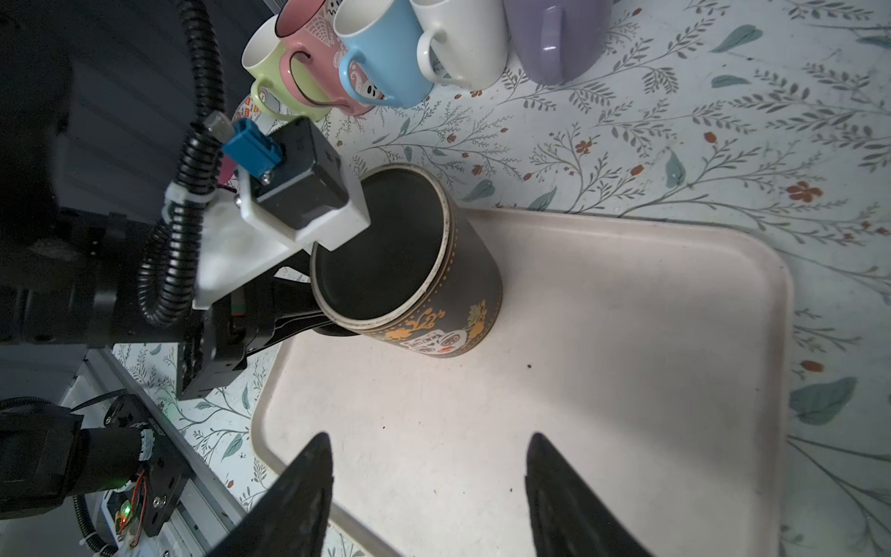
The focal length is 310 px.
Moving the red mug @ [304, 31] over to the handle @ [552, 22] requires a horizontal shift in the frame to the right.
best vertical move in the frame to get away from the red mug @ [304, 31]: down
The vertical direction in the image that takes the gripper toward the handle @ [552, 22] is up.
